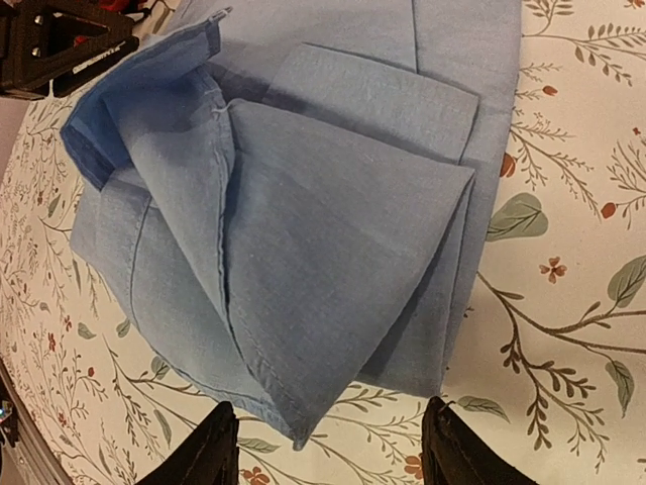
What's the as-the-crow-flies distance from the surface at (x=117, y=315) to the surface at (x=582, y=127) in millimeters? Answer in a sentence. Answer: It's about 297 mm.
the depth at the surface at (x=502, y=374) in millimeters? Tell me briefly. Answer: Roughly 121 mm.
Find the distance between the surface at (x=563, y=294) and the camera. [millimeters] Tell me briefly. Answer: 116 mm or so.
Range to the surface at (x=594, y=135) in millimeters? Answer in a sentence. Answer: Its depth is about 118 mm.
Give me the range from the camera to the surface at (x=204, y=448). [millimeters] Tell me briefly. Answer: 67 mm from the camera.
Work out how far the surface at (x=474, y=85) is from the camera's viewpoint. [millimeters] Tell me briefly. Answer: Looks like 131 mm.
